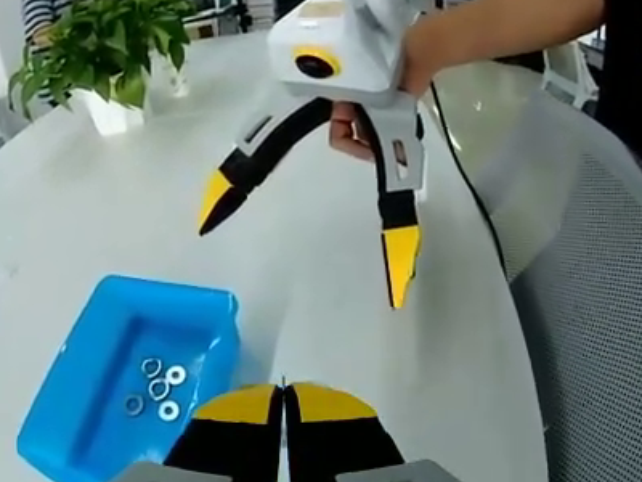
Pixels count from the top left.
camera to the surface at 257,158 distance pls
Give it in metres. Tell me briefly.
Estimated at 0.230 m.
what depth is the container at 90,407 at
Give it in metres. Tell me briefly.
The container at 90,407 sits about 0.194 m away.
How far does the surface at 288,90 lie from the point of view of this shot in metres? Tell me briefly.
Somewhere near 0.218 m.
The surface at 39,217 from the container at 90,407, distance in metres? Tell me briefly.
Estimated: 0.353 m.
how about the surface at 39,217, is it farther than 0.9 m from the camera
No
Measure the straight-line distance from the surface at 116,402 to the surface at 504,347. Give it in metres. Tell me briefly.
That's roughly 0.312 m.
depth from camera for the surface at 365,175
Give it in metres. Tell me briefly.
It's about 0.424 m away.
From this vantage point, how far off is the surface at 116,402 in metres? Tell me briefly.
Its depth is about 0.205 m.
